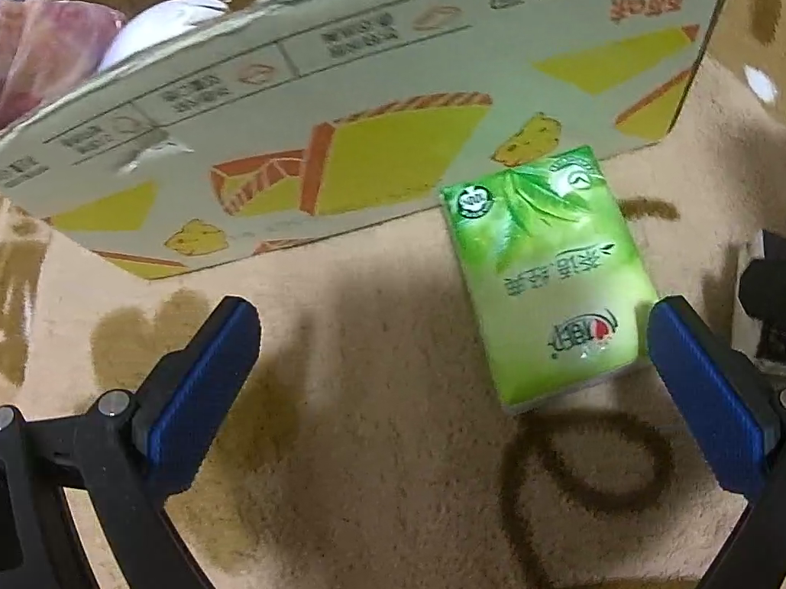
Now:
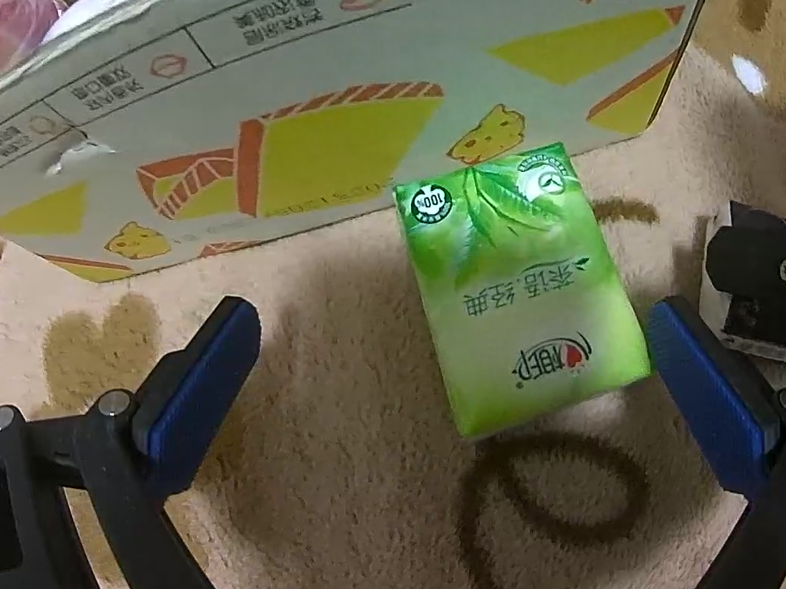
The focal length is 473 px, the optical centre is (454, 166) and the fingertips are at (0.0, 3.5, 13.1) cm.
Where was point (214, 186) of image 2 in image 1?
[280, 185]
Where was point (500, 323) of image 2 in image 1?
[536, 302]
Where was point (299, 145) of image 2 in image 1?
[362, 148]
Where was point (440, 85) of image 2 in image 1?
[490, 95]
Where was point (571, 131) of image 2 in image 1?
[600, 136]
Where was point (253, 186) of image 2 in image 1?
[316, 185]
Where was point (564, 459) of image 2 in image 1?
[596, 432]
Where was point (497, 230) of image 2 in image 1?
[533, 222]
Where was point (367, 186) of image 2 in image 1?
[418, 186]
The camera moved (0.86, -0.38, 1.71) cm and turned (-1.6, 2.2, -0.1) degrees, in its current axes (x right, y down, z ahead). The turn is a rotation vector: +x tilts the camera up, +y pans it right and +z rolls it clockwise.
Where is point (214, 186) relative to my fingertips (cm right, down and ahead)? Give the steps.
In image 1: (280, 185)
Lens distortion: too large to triangulate
Estimated depth ≈ 12.3 cm
Right of the camera ≈ -6.9 cm
Down from the camera ≈ 0.6 cm
From the fingertips = (right, down, depth) - fingertips = (-6.9, 0.6, 12.3) - (0.0, 3.5, 13.1) = (-6.9, -2.9, -0.8) cm
If I closed now, would that point be between the fingertips? no
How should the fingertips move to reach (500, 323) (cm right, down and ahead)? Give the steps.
In image 1: (536, 302)
Lens distortion: small
Without the rotation = (536, 302) rotated by (1.6, -2.2, 0.1) degrees = (517, 287)
Disparity in y = 287 - 323 = -36 px
Pixels from centre = 287 - 166 = 121 px
Depth = (focal length × move down - pixels from centre × move ahead) / disparity = (473 × (-0.38) - 121 × 1.71) / (-36) = (-179.74 - 206.91) / (-36) = -386.65 / (-36) = 10.7 cm
Right of the camera = (x - centre x) × depth / focal length = (500 - 454) × 10.7 / 473 = 1.0 cm
Down from the camera = (y - centre y) × depth / focal length = (323 - 166) × 10.7 / 473 = 3.6 cm
From the fingertips = (right, down, depth) - fingertips = (1.0, 3.6, 10.7) - (0.0, 3.5, 13.1) = (1.0, 0.1, -2.4) cm
If I closed now, would that point be between the fingertips? yes
